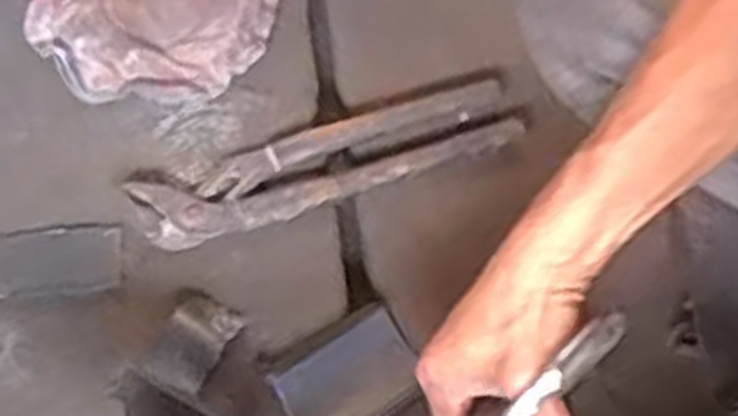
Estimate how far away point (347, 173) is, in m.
0.658
